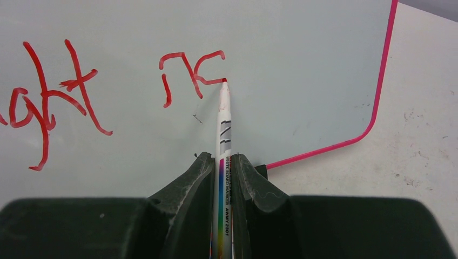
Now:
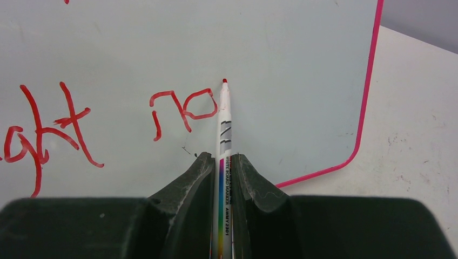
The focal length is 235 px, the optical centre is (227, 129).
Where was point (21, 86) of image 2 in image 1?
[24, 43]
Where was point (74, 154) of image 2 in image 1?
[81, 119]
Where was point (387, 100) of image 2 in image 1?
[402, 76]
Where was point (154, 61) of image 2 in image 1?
[163, 18]
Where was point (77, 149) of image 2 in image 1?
[84, 114]
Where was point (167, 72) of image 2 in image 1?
[177, 31]
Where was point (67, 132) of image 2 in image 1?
[73, 95]
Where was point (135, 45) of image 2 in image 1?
out of view
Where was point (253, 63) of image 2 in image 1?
[267, 23]
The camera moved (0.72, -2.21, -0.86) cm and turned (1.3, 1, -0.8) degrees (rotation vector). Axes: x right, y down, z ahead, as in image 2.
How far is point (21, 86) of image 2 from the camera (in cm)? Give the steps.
Same point in image 1: (24, 43)
Lens distortion: small
With the camera's turn undone = (24, 43) rotated by (-1.3, -1, 0.8) degrees = (20, 45)
Shift in y = 45 - 86 = -41 px
Pixels from centre = 45 - 129 = -84 px
Depth = (focal length × move down - pixels from centre × move ahead) / shift = (235 × (-2.21) - (-84) × (-0.86)) / (-41) = (-519.35 - 72.24) / (-41) = -591.59 / (-41) = 14.4 cm
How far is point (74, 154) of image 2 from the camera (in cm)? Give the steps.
Same point in image 1: (81, 119)
Lens distortion: small
With the camera's turn undone = (81, 119) rotated by (-1.3, -1, 0.8) degrees = (75, 122)
Shift in y = 122 - 154 = -32 px
Pixels from centre = 122 - 129 = -7 px
Depth = (focal length × move down - pixels from centre × move ahead) / shift = (235 × (-2.21) - (-7) × (-0.86)) / (-32) = (-519.35 - 6.02) / (-32) = -525.37 / (-32) = 16.4 cm
